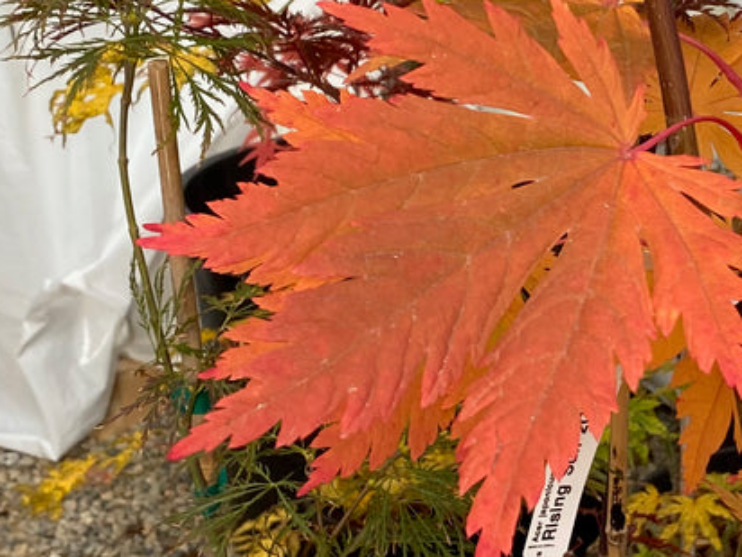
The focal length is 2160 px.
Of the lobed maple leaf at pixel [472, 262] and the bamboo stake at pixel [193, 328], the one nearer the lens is the lobed maple leaf.
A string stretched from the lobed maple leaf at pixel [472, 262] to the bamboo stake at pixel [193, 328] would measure five hundred thirty-four millimetres.
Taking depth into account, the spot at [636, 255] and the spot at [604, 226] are ten millimetres apart.
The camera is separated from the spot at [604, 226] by four hundred thirty-eight millimetres.
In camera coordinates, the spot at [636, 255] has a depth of four hundred thirty-four millimetres.
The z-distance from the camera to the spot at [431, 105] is four hundred forty-four millimetres.
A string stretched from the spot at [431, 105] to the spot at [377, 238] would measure thirty-three millimetres.
